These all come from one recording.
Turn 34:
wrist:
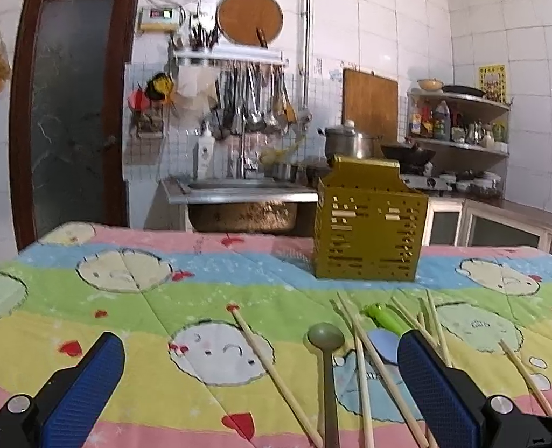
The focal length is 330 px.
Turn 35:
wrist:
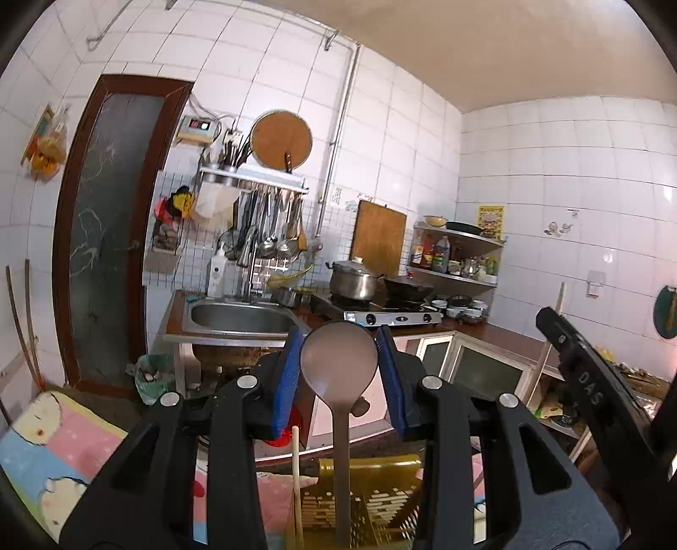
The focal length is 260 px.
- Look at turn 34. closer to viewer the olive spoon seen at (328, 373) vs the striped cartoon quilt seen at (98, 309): the olive spoon
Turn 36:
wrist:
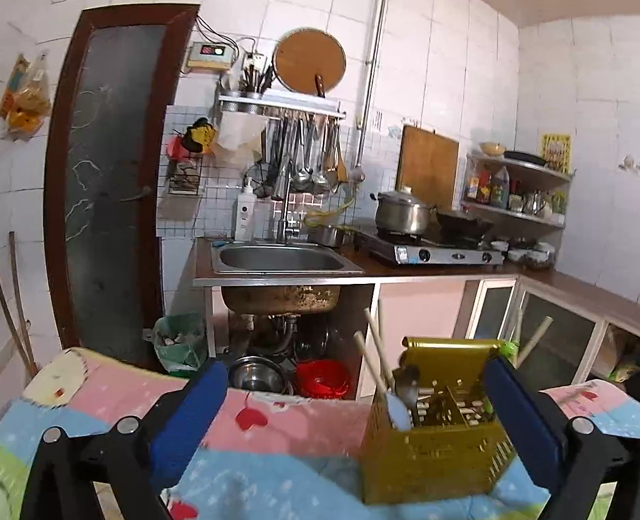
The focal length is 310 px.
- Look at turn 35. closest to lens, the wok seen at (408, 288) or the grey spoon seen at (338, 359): the grey spoon
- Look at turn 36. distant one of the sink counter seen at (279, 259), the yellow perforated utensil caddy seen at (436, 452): the sink counter
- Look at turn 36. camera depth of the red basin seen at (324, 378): 129.8 centimetres
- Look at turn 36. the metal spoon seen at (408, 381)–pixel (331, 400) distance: 18.6 centimetres
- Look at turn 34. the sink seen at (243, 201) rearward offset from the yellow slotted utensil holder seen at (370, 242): 72.8 centimetres
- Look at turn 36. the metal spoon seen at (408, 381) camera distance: 26.7 centimetres
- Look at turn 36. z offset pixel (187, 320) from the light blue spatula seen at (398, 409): 110.4 centimetres
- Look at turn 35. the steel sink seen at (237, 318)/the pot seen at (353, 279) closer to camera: the steel sink
